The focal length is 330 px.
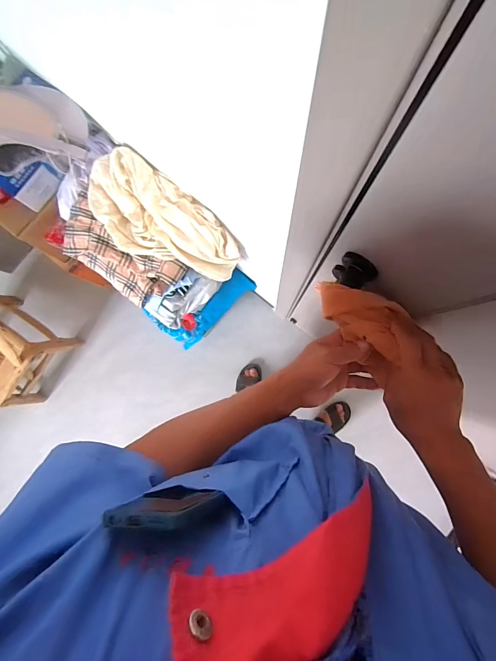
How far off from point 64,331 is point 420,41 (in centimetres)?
171.3

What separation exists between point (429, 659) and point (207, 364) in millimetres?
1478

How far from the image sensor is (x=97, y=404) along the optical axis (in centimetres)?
164.9

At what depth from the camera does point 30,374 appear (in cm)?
141.6

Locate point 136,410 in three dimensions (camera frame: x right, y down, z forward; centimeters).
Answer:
(-56.1, 40.5, 166.5)

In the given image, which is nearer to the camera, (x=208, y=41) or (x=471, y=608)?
(x=471, y=608)

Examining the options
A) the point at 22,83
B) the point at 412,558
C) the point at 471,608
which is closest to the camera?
the point at 471,608

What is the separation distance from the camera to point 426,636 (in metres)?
0.199

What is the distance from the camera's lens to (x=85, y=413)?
1643mm

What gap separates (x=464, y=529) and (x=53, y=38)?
1498 millimetres

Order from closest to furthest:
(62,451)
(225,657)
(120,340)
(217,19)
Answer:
(225,657) < (62,451) < (217,19) < (120,340)

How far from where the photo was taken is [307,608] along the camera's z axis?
17.6 cm

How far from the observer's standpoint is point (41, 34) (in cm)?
96.2

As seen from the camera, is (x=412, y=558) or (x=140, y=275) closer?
(x=412, y=558)

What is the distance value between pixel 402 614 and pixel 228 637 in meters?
0.125

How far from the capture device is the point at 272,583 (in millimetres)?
188

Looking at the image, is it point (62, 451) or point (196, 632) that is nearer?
point (196, 632)

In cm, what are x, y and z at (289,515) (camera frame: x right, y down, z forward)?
(3.3, 14.4, 25.8)

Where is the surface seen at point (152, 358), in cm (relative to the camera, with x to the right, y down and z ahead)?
(-47.8, 14.2, 164.9)

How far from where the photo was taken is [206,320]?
130.6 centimetres

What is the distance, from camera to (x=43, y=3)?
3.071 ft

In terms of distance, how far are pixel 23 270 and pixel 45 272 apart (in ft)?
0.427

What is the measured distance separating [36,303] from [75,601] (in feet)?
5.687
